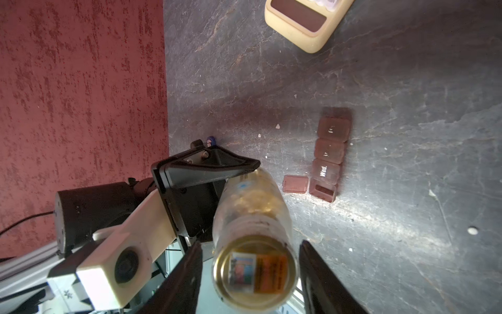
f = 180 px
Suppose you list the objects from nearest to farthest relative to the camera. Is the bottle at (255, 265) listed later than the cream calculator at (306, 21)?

no

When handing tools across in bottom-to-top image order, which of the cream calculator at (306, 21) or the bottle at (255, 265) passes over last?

the cream calculator

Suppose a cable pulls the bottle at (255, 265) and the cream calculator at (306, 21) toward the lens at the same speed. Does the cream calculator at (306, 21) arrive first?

no

